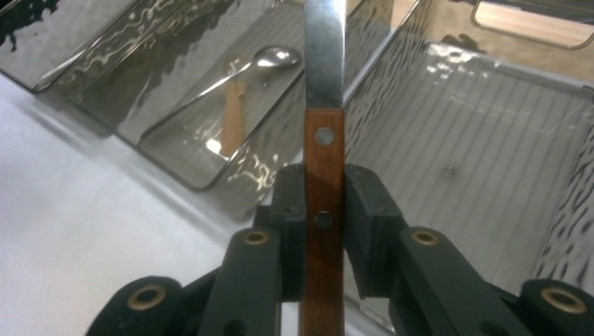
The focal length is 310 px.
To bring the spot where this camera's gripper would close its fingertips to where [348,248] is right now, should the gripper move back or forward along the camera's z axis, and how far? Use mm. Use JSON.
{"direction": "back", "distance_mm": 28}

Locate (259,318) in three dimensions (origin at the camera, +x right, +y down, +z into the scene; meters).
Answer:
(-0.006, 0.023, 0.047)

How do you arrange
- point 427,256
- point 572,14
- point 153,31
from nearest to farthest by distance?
1. point 427,256
2. point 572,14
3. point 153,31

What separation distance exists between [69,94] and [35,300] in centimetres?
17.8

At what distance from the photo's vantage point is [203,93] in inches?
12.69

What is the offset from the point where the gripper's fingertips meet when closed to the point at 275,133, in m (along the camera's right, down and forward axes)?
(-0.024, -0.032, 0.108)

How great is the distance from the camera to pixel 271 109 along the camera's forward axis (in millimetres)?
204

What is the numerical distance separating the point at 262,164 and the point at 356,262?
157 millimetres

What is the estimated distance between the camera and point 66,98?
0.882 feet

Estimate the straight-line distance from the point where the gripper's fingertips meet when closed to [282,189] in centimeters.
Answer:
3.4

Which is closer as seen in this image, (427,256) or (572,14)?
(427,256)

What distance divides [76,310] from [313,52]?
28.1 cm

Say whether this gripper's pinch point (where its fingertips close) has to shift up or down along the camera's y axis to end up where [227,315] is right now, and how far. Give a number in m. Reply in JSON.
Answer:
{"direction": "down", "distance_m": 0.016}

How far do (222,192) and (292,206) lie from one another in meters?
0.135

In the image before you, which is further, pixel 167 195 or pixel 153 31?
pixel 153 31

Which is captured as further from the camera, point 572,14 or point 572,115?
point 572,115

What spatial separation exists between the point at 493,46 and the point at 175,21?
0.296 metres

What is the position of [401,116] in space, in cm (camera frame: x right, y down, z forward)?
(9.4, -4.6, 27.2)

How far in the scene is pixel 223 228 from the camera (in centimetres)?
25.4

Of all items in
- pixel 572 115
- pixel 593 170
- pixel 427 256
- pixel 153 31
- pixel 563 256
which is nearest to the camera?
pixel 427 256

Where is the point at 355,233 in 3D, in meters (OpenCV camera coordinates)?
(0.015, 0.017, 0.079)

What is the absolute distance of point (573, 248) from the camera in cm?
17.4

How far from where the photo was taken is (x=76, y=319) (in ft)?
0.787

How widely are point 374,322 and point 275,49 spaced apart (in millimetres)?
276

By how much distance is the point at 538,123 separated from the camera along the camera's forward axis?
249 mm

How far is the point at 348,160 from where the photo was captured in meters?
0.256

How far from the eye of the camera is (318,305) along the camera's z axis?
0.282ft
